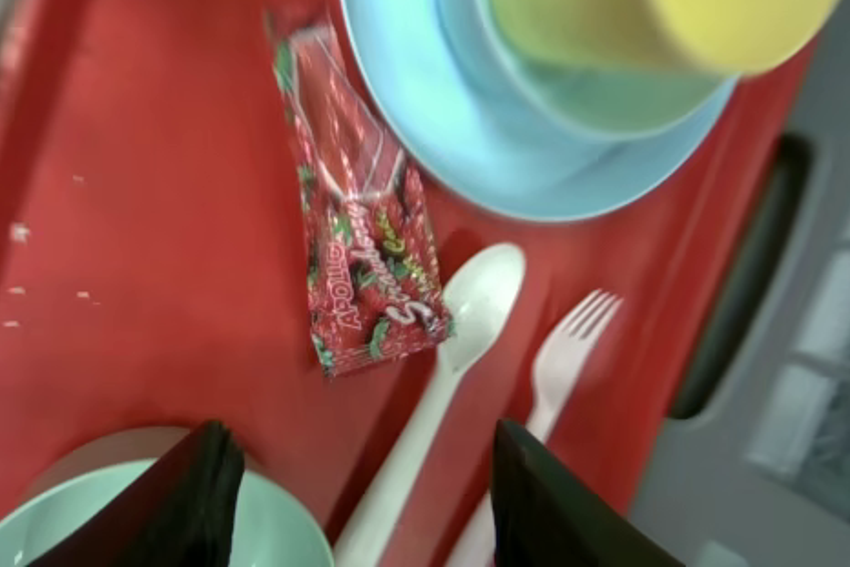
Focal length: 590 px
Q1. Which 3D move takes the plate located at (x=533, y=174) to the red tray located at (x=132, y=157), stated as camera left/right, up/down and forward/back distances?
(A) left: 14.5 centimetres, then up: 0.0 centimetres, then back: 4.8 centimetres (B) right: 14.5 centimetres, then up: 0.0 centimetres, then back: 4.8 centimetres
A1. A

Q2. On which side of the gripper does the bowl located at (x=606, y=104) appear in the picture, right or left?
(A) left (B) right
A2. B

